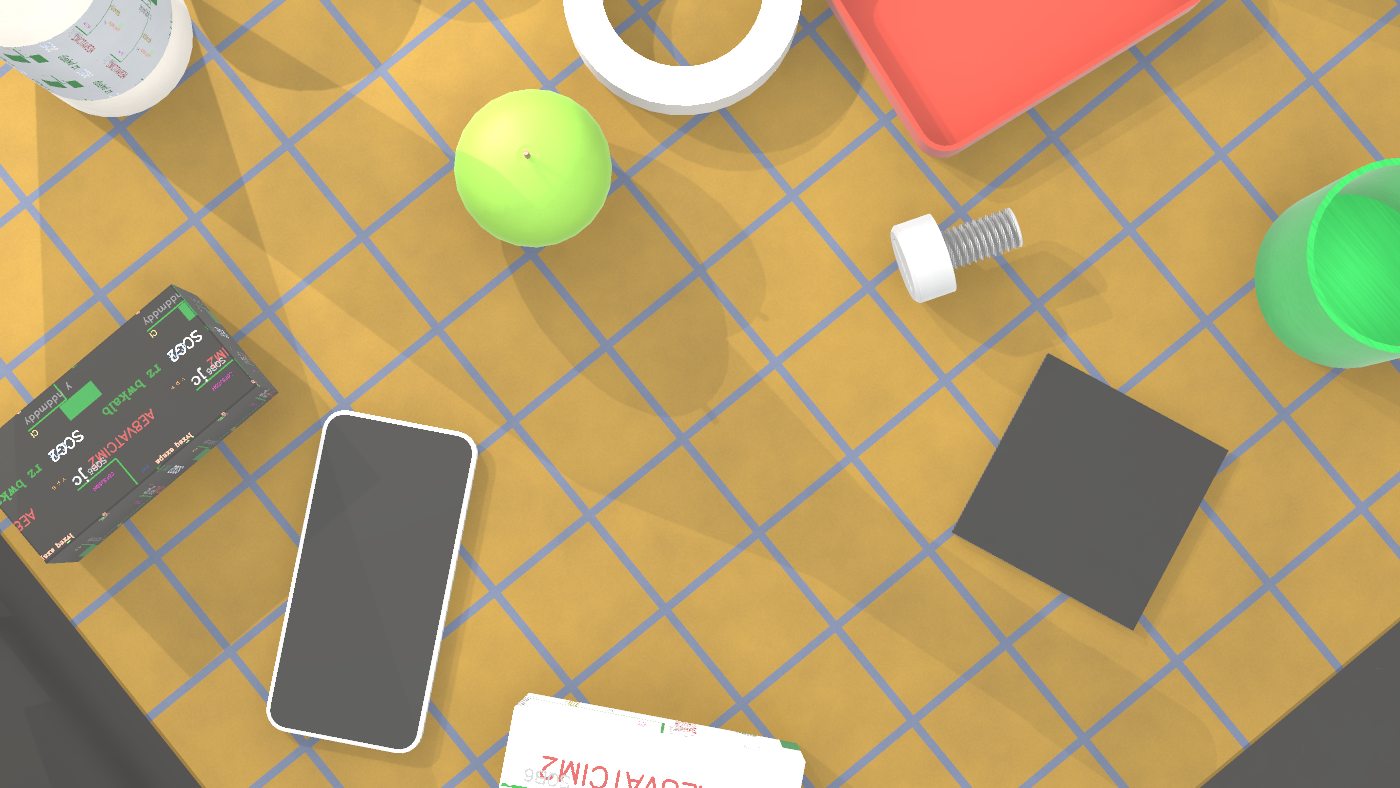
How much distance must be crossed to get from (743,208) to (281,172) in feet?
0.72

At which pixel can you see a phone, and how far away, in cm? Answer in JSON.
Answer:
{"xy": [372, 582], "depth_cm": 100.3}

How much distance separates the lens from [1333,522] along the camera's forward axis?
1.01 m

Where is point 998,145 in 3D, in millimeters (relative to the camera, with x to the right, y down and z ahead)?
(142, -118, 1024)

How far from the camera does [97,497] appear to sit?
3.159 ft

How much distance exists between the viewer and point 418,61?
3.366 feet

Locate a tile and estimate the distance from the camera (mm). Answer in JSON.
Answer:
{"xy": [1090, 491], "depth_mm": 1010}

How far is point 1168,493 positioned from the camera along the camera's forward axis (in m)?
1.01

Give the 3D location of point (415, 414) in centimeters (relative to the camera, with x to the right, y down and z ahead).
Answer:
(-13.4, 1.0, 101.6)

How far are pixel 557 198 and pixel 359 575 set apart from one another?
200 millimetres

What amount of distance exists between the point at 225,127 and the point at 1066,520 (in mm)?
438

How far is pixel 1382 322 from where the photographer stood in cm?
101.5

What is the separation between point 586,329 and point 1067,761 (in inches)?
11.90

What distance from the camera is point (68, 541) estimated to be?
3.155 feet

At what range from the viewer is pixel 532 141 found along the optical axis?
0.96 metres

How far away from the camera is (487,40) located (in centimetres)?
102.7
